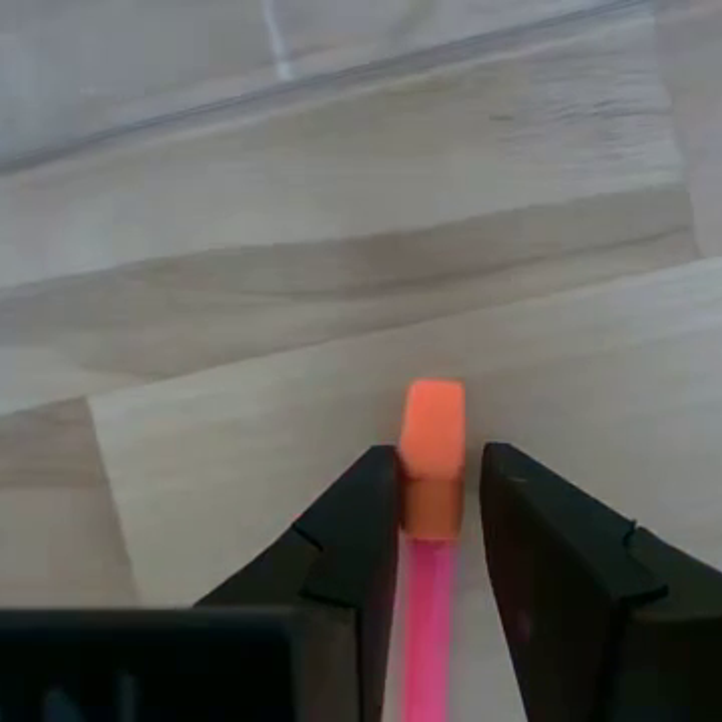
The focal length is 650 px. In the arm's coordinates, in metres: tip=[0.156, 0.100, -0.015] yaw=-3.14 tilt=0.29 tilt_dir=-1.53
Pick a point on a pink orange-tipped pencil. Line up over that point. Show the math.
Pink orange-tipped pencil: pixel (428, 500)
Where the gripper would land: (435, 481)
Gap right in the image ≈ -0.001 m
Gap up in the image ≈ -0.001 m
Image right, in the arm's axes = (cos(yaw), sin(yaw)) = (cos(-3.14), sin(-3.14)) = (-1.000, -0.002)
Image up, in the arm's axes = (-sin(yaw), cos(yaw)) = (0.002, -1.000)
Move = gap right × image right + gap up × image up = -0.001 × (-1.000, -0.002) + (-0.001) × (0.002, -1.000) = (0.001, 0.001) m
New position = tip + move = (0.156, 0.100) + (0.001, 0.001) = (0.157, 0.101) m
Distance to move = √(0.001² + 0.001²) = 0.001 m
Lined up already (within 0.02 m)? 0.001 < 0.02, so yes
